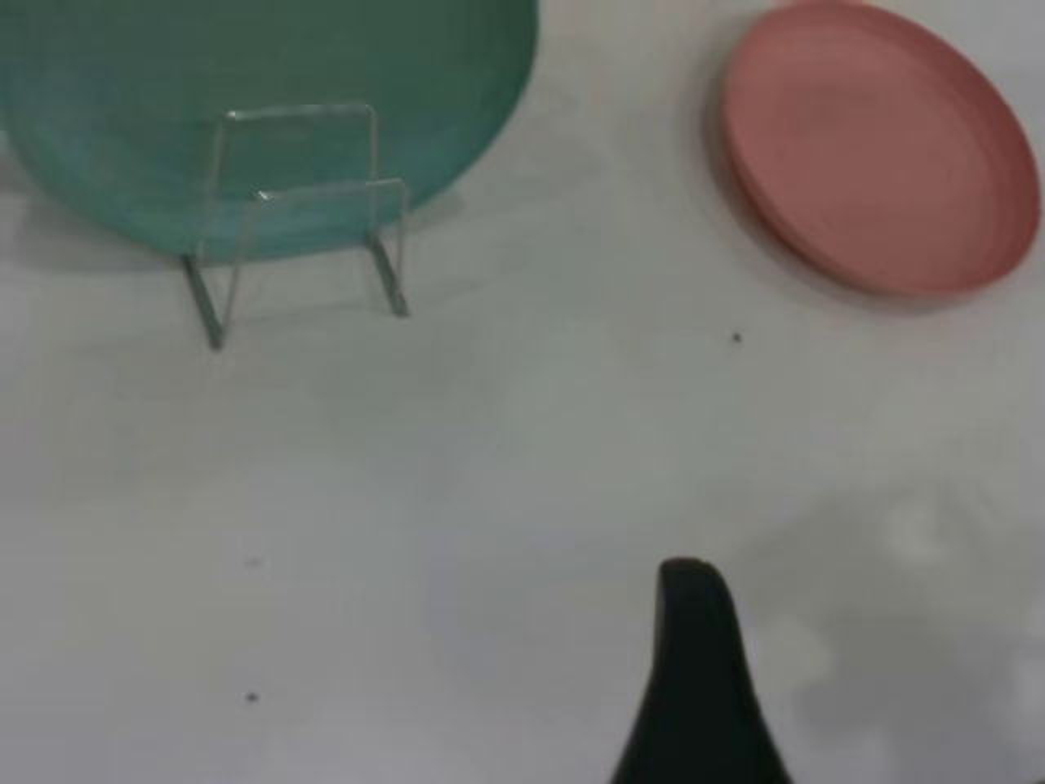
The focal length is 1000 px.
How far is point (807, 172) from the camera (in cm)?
57.6
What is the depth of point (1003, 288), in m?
0.59
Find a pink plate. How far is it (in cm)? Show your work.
Location: (879, 151)
Endpoints: (746, 36), (1011, 268)
Size in pixels = √((1011 − 746)² + (268 − 36)²) = 352 px
True size ≈ 20.3 cm
Depth = focal length × true size / size in pixels = 1000 × 20.3 / 352 = 57.7 cm
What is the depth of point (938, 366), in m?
0.55
